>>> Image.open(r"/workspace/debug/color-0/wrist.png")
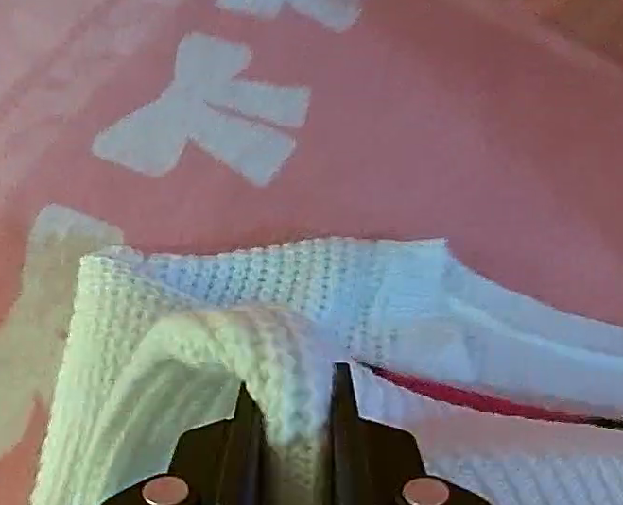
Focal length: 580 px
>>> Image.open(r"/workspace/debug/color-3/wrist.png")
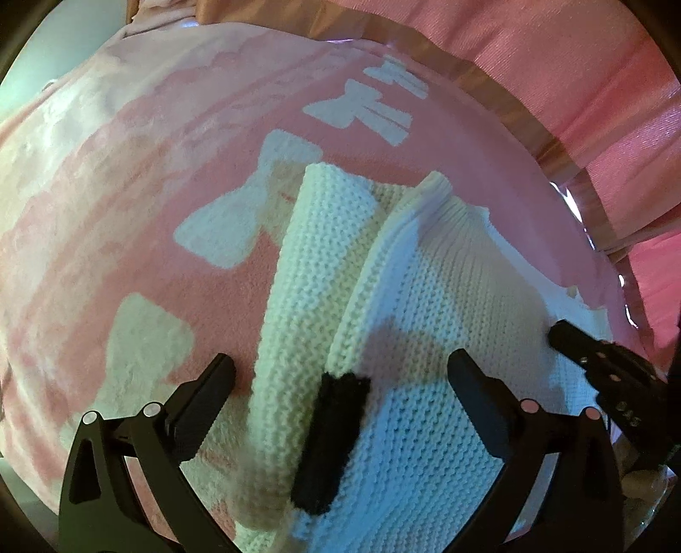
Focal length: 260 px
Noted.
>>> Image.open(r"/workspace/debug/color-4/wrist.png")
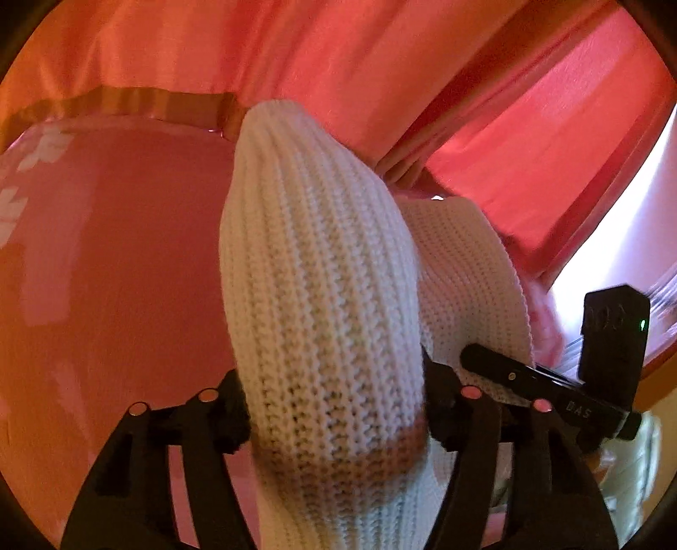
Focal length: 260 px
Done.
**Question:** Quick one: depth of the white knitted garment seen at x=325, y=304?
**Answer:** About 3.3 inches.

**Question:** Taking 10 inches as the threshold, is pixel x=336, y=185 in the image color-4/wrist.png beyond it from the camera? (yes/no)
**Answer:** No.

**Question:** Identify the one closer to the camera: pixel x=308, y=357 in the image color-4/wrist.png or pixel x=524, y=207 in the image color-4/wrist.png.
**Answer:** Pixel x=308, y=357 in the image color-4/wrist.png.

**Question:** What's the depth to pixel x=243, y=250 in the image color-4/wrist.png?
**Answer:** About 3.7 inches.

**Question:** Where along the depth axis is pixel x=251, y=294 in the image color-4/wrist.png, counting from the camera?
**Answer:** About 3.5 inches.

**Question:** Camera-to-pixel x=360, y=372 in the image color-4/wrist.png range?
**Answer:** About 3.1 inches.

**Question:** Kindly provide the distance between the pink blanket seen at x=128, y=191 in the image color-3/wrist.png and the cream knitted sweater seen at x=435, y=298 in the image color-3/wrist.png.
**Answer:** About 7.2 inches.

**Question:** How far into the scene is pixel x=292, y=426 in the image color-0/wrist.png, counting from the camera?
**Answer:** About 4.4 inches.

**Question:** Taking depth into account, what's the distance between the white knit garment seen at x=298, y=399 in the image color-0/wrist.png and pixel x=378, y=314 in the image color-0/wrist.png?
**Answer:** About 4.8 inches.

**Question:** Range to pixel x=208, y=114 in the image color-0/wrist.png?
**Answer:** About 11.6 inches.

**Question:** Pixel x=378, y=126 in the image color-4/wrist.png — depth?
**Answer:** About 14.6 inches.

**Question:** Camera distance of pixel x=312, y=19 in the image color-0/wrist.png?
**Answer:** About 14.3 inches.

